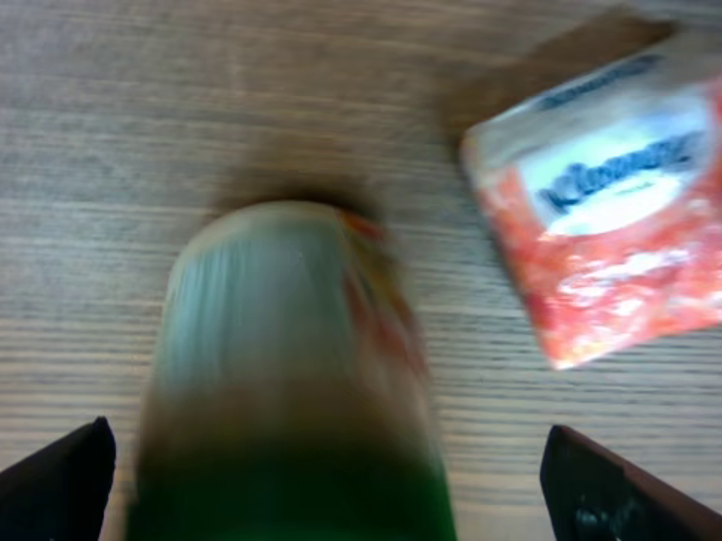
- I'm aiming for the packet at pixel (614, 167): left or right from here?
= right
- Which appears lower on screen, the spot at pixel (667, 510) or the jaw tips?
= the spot at pixel (667, 510)
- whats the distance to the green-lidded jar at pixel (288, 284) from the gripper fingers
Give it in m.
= 0.033
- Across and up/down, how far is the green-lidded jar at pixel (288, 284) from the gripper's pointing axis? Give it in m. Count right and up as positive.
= [-0.008, 0.026]
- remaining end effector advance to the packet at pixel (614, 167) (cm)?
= 2.6
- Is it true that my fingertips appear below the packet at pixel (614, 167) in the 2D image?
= yes
